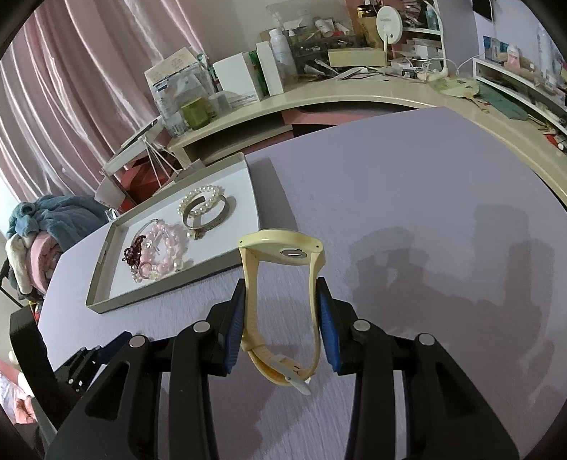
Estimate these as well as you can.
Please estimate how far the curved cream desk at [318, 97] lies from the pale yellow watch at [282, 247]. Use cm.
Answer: 57.7 centimeters
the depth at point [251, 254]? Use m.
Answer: 0.121 meters
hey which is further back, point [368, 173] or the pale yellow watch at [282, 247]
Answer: point [368, 173]
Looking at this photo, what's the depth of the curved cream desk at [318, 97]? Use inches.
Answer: 21.1 inches
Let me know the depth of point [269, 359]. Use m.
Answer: 0.101 meters
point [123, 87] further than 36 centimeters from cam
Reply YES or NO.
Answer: YES
